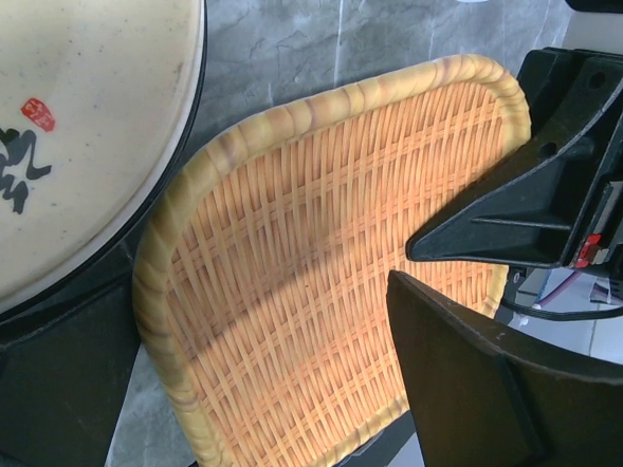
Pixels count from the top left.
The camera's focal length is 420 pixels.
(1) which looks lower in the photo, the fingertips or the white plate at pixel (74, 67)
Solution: The fingertips.
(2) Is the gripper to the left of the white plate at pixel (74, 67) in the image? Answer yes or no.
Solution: No.
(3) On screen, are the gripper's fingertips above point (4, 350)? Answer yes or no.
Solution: Yes.
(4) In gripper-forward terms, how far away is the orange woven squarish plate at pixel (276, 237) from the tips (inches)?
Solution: 0.8 in.
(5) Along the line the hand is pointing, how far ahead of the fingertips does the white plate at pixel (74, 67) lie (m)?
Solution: 0.010 m.
